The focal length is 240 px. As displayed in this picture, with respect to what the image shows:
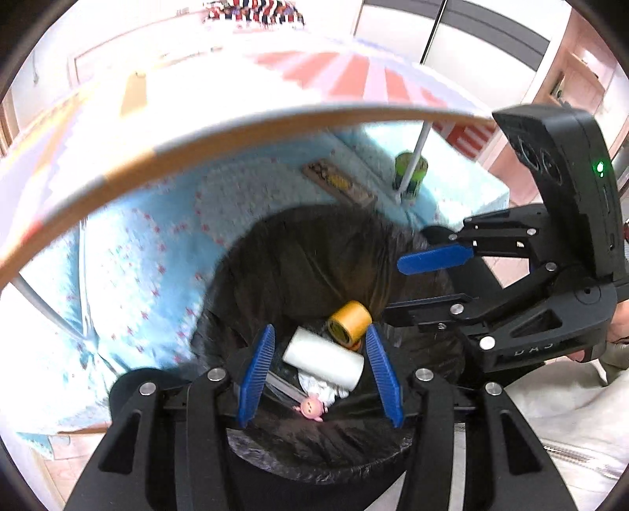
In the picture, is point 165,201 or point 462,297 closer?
point 462,297

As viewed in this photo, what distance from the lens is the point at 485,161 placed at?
49.12 inches

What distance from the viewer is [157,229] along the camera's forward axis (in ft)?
1.12

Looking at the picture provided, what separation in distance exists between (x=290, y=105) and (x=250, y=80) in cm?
6.5

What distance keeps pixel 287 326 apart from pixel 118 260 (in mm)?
319

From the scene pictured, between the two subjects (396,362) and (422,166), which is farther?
(422,166)

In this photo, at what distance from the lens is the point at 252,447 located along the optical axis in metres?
0.13

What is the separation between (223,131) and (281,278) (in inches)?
6.55

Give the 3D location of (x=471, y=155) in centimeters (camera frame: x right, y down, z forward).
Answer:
(29.5, -22.2, 36.6)

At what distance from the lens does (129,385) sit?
0.600ft

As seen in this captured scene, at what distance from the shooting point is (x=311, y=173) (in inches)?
18.59

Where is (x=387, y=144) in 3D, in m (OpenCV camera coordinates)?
(0.189, -0.350, 0.600)

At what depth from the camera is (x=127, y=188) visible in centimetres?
8.1

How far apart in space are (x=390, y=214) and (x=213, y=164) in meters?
0.38

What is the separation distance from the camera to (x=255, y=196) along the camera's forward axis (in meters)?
0.41

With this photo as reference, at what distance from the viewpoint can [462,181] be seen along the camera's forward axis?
1.997 ft

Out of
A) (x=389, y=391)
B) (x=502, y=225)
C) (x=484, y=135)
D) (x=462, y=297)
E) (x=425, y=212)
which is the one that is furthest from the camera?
(x=425, y=212)
